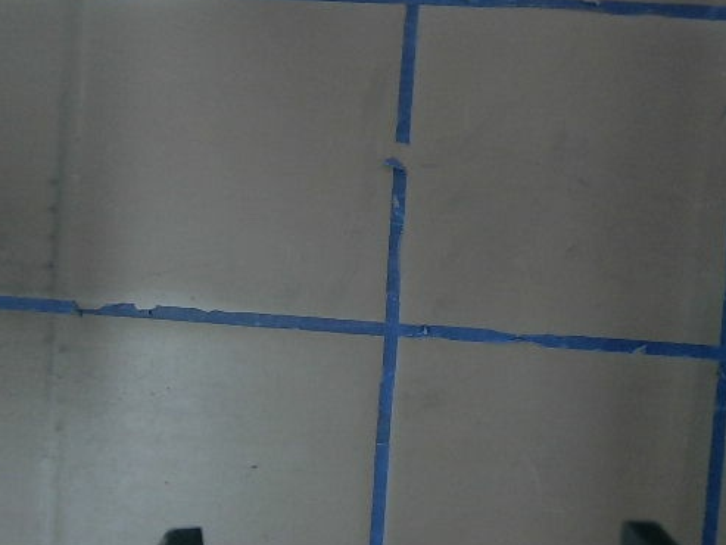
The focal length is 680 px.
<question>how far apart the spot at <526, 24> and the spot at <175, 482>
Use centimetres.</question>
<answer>approximately 42 cm</answer>
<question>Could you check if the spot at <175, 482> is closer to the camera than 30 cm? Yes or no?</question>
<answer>no</answer>
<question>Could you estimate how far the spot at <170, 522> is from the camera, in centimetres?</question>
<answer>approximately 51 cm</answer>
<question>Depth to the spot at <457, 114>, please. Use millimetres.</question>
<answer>approximately 491 mm</answer>
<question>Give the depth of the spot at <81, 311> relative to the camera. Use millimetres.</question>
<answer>approximately 509 mm</answer>
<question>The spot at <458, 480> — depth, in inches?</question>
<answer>approximately 20 in</answer>
